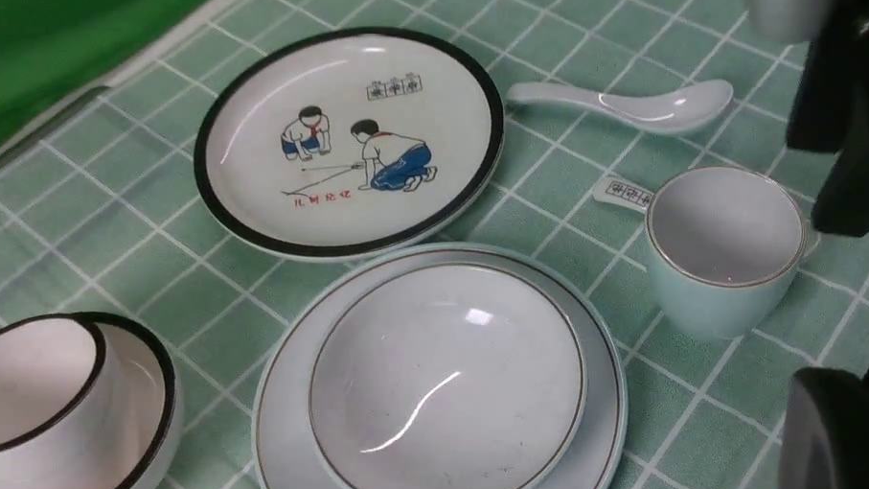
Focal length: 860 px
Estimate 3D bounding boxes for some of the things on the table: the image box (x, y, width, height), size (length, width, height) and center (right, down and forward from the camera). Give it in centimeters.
- black-rimmed white plate: [194, 28, 310, 234], [18.2, 17.9, 2.1], [-5.1, -6.4, 54.5] cm

